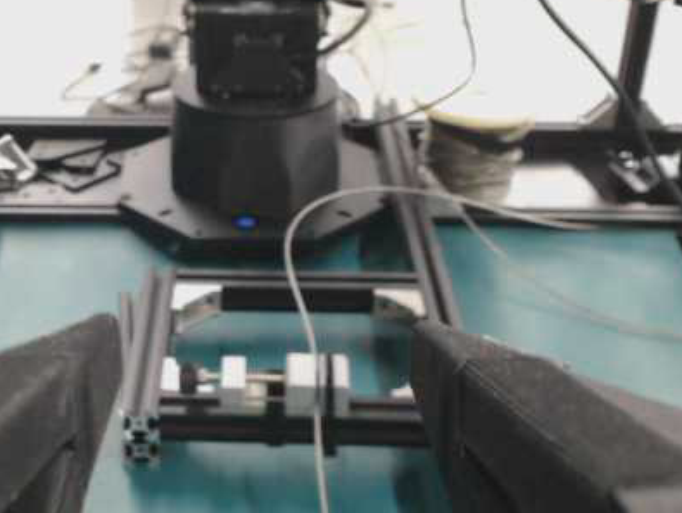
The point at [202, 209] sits 79.5 centimetres from the camera.
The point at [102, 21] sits 124.4 centimetres from the camera.
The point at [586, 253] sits 80.6 centimetres from the camera.
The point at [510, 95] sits 89.5 centimetres from the camera.
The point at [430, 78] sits 103.1 centimetres from the camera.
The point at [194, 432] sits 55.8 centimetres from the camera.
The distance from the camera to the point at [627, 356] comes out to 68.8 centimetres.
